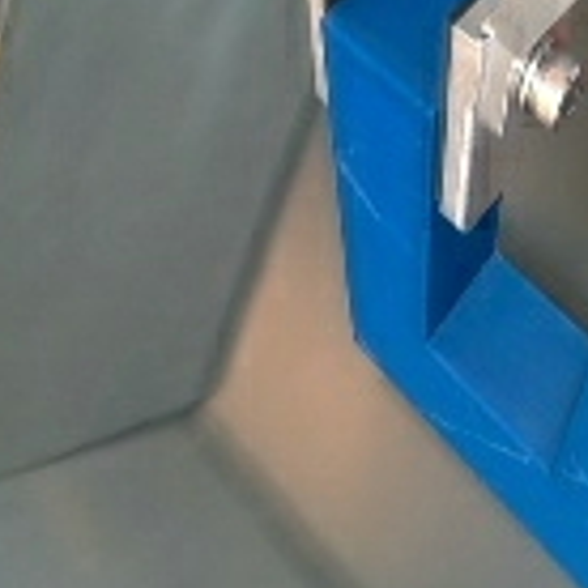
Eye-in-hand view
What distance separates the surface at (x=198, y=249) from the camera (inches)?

21.0 in

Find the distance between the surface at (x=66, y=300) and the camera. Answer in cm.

53.8 cm

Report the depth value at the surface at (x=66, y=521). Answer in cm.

56.0 cm

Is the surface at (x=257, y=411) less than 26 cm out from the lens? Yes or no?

No

